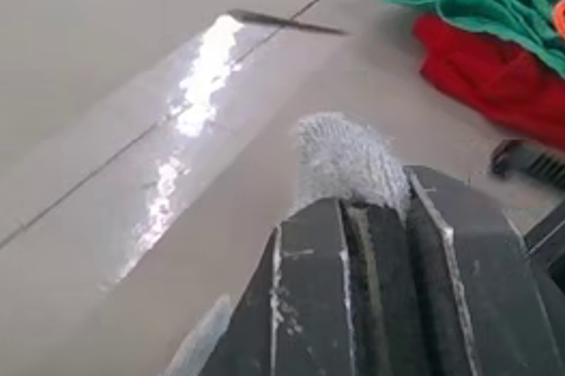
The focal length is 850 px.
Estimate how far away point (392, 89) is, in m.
0.45
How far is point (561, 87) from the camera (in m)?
0.45
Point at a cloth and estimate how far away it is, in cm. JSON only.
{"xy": [493, 76], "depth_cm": 45.3}
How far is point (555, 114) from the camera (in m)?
0.44
